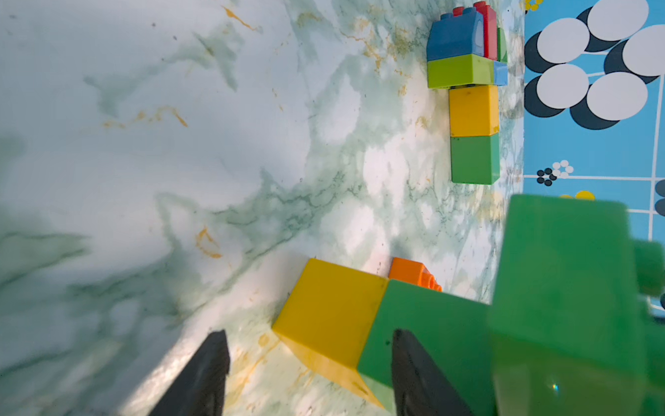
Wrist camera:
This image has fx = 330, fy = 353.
Seen from the camera, of the surface at x=658, y=62 and the surface at x=164, y=310 the further one is the surface at x=658, y=62.
The surface at x=268, y=324 sits 13 cm from the camera.
Seen from the camera, the surface at x=654, y=196 lies at a depth of 59 cm.
From where the picture was taken, the surface at x=371, y=415 is about 21 cm away.
The surface at x=164, y=310 lies at a distance from the surface at x=658, y=62 of about 77 cm.
From where the picture was taken, the surface at x=621, y=110 is about 59 cm away.
From where the picture was taken, the surface at x=525, y=251 is about 7 cm away.
The distance of the surface at x=621, y=110 from the surface at x=654, y=196 is about 14 cm.
